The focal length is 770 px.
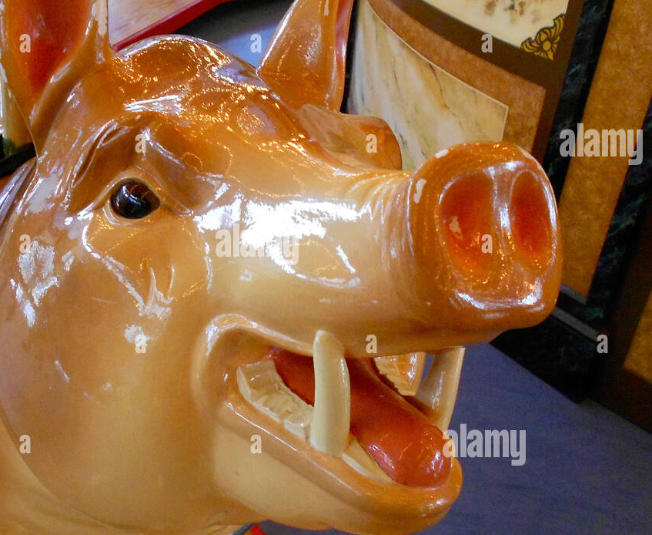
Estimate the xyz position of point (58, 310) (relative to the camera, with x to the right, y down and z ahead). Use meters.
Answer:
(-0.20, 0.03, 0.56)

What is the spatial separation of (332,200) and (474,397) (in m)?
1.94

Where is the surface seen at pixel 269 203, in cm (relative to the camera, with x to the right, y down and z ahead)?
(-4, -4, 51)

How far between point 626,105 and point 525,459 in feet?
3.25

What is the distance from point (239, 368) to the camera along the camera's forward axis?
53 centimetres

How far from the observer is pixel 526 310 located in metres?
0.44

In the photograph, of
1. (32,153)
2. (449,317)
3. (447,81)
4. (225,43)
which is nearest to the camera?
(449,317)

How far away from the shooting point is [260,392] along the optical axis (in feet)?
1.72

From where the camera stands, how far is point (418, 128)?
114 inches

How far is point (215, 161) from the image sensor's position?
540 mm

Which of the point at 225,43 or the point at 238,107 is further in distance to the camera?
the point at 225,43

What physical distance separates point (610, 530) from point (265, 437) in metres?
1.71

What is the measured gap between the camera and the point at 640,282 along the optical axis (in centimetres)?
224

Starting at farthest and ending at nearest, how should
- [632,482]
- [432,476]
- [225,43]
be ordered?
[225,43] → [632,482] → [432,476]

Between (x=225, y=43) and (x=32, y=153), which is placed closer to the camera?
(x=32, y=153)

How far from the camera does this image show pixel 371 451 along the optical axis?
1.68ft

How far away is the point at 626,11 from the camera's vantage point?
6.80 feet

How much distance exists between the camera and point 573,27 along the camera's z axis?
218 cm

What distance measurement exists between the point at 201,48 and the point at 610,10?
175cm

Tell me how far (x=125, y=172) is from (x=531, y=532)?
5.42 feet

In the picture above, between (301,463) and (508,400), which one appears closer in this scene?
(301,463)

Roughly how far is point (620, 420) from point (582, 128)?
2.85ft

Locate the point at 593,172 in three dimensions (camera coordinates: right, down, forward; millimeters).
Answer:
(752, -268, 2262)
